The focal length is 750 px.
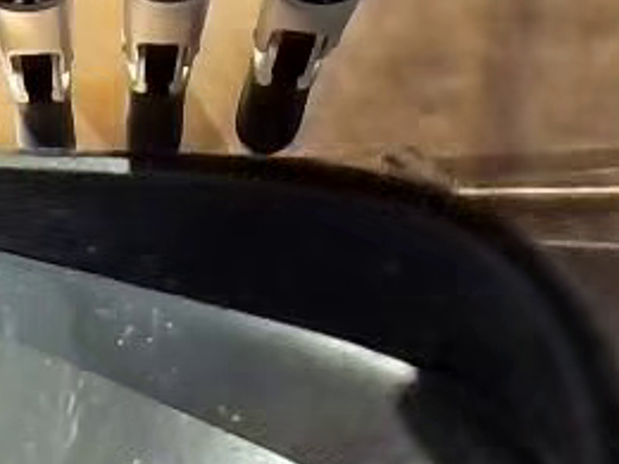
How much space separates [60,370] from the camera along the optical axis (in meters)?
0.15

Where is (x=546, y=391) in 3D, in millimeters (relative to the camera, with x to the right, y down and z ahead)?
(32, 23, 117)

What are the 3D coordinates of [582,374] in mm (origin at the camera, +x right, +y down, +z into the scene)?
(35, 20, 113)

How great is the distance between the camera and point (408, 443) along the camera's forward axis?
12.8 cm

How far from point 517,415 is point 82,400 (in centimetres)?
8.2

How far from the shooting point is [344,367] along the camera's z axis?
0.14 meters

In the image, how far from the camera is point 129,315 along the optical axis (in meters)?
0.16

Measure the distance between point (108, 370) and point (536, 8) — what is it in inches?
5.59

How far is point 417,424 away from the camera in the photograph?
5.10 inches

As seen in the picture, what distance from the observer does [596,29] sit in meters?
0.21

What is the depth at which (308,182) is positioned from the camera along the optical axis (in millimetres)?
129

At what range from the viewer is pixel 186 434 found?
0.14 metres

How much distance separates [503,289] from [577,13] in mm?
117

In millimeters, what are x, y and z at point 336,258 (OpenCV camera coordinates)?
(4, 5, 133)

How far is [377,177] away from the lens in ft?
0.42
